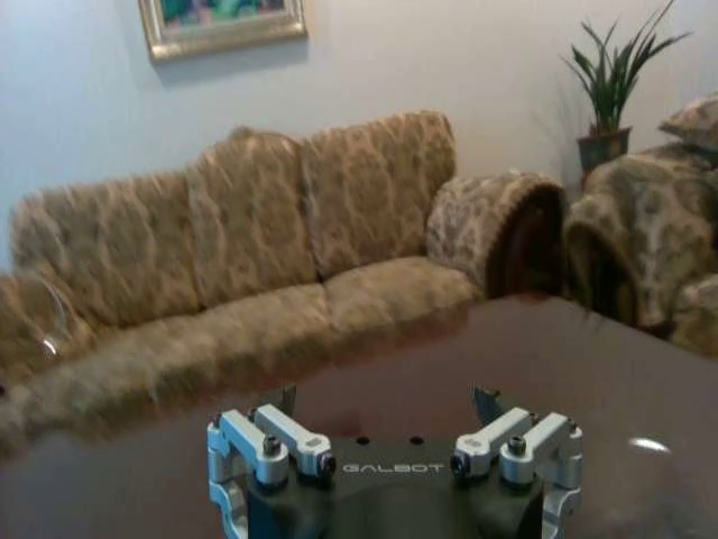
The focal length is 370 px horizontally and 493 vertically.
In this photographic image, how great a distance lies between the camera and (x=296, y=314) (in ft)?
3.965

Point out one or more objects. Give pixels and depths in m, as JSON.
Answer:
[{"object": "table", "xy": [583, 359], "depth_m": 0.519}]

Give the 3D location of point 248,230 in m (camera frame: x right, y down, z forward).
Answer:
(-0.517, -0.155, 1.656)

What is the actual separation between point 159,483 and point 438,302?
87.8cm

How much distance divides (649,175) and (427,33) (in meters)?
1.351

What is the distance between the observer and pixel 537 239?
124.6 centimetres

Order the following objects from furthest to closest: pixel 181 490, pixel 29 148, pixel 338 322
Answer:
pixel 29 148 > pixel 338 322 > pixel 181 490

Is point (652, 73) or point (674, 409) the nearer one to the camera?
point (674, 409)

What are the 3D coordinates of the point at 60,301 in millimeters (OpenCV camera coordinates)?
(-1151, 72, 1377)

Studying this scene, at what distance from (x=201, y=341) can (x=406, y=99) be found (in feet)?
4.757

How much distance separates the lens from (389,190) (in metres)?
1.718

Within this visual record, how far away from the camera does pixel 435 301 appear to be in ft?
3.873

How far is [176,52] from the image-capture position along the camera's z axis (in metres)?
1.794

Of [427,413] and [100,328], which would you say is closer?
[427,413]

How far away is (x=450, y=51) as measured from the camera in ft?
6.619

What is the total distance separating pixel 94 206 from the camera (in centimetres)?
157.9

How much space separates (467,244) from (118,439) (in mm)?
1102

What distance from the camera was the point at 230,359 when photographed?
3.569 ft
